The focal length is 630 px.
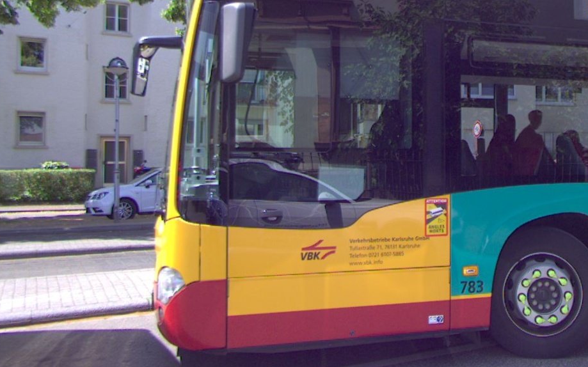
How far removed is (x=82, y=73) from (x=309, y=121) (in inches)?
1028

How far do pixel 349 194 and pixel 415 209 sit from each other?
17.6 inches

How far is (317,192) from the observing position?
13.3ft

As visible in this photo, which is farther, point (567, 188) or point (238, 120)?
point (567, 188)

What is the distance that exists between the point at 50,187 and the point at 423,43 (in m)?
22.1

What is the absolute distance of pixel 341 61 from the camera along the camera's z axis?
4.14 m

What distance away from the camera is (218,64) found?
3.79 meters

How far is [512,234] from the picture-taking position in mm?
4333

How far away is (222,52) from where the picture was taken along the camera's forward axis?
3.68 m

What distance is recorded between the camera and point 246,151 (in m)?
4.09

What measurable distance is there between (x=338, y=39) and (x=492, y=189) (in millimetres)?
1462

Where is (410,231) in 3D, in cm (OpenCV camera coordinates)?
(78, 31, 414)

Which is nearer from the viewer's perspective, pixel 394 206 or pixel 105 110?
pixel 394 206

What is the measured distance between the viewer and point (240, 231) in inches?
155

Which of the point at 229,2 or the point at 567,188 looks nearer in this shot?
the point at 229,2

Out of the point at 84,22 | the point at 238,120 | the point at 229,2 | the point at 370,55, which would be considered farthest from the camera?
the point at 84,22

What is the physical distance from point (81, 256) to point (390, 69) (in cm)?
742

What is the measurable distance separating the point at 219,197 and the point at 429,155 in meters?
1.41

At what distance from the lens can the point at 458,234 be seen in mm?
4216

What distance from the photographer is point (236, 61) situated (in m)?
3.69

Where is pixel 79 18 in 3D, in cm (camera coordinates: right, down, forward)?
(-890, -672, 2801)

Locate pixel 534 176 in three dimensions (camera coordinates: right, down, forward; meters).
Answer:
(1.72, -0.05, 4.31)

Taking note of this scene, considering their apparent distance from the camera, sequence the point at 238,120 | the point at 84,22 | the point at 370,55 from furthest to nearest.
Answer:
the point at 84,22
the point at 370,55
the point at 238,120
